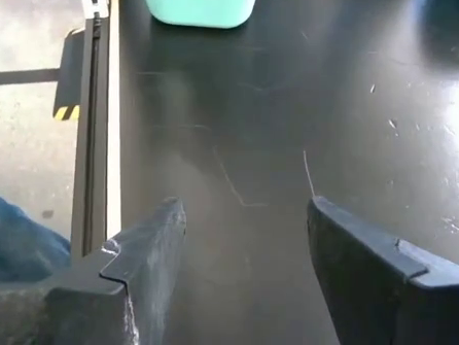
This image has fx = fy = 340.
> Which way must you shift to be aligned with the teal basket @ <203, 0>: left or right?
Going by the photo, left.
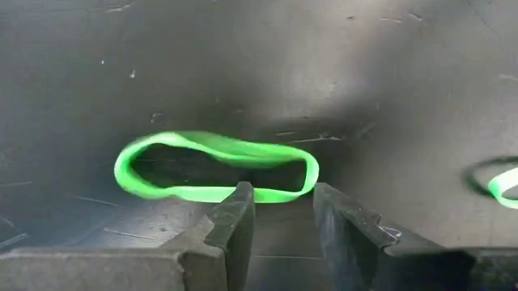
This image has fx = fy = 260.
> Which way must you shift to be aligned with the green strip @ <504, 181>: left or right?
Going by the photo, right.
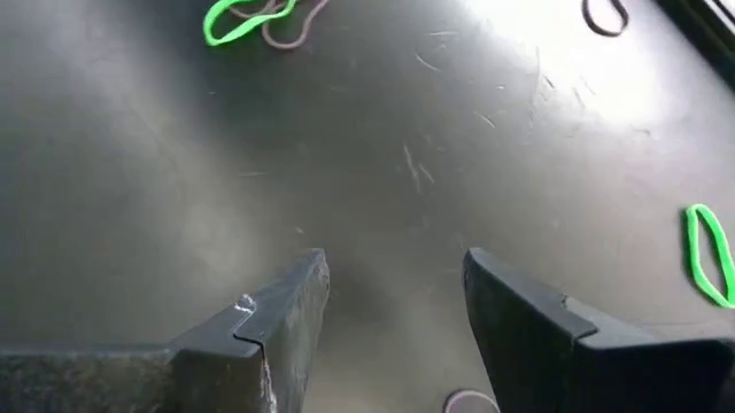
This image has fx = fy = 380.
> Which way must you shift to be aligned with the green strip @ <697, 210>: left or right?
Going by the photo, right.
